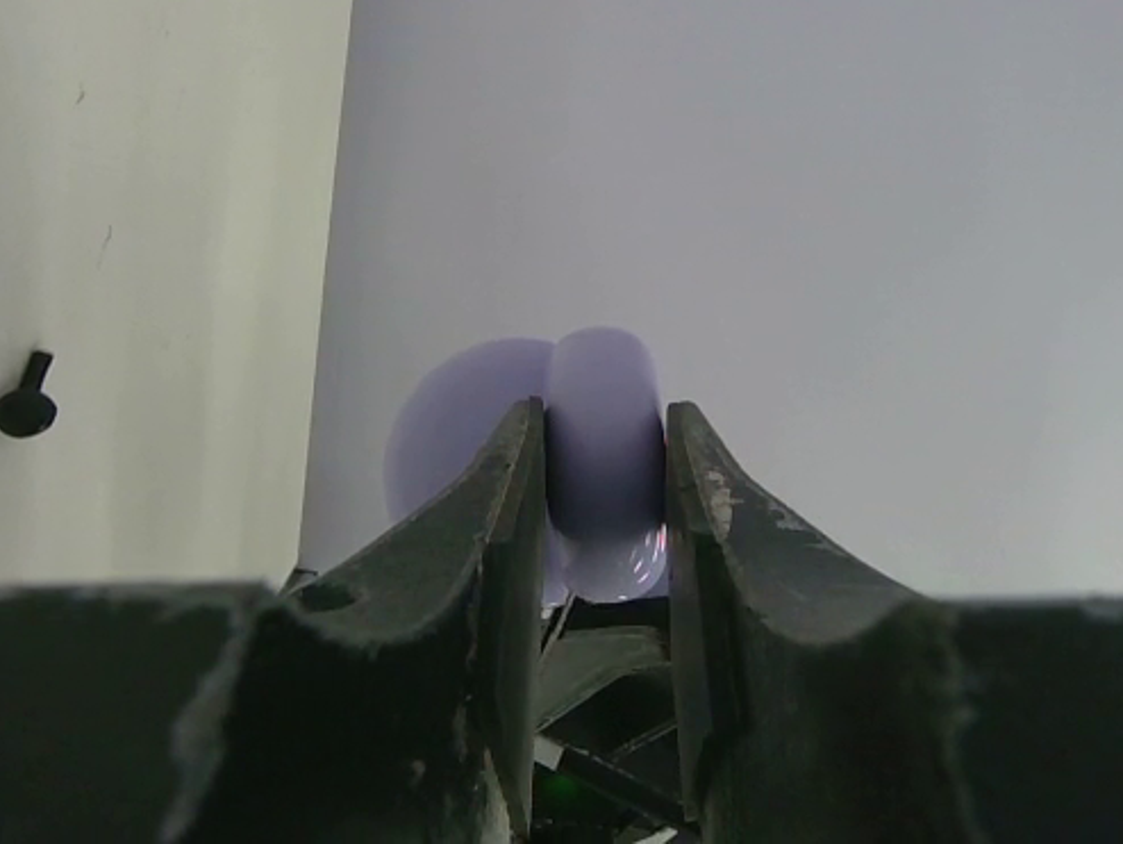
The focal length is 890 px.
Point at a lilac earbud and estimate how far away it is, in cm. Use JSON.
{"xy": [608, 440], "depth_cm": 14.0}
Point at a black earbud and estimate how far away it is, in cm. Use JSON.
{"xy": [21, 412], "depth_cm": 27.5}
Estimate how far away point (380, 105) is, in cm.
74.1
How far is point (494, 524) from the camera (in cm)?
9.1
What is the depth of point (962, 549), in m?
0.847
